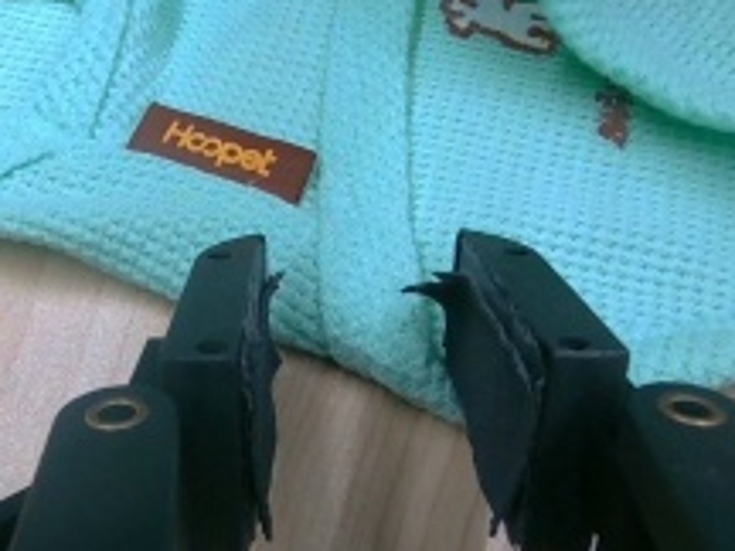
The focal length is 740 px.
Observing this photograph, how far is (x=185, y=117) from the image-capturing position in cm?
12.7

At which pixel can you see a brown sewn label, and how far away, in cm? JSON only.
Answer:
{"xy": [219, 154], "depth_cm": 12.3}

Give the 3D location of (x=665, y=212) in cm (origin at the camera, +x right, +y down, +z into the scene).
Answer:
(4.6, -1.0, 12.0)

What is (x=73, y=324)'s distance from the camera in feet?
0.368

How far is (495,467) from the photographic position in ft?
0.260

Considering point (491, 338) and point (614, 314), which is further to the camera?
point (614, 314)

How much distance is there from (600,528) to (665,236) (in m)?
0.061

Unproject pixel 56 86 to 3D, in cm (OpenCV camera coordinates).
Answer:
(-5.6, -3.4, 12.9)

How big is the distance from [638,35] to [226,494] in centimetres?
11.1

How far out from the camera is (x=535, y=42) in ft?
0.464

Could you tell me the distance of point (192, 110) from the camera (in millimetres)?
128

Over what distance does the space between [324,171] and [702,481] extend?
0.256 ft

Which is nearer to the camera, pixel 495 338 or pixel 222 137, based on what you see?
pixel 495 338

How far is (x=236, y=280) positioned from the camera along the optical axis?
0.274 feet

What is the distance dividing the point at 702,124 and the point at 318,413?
3.10 inches

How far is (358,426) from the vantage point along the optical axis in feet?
0.350

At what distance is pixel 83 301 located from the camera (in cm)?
11.5
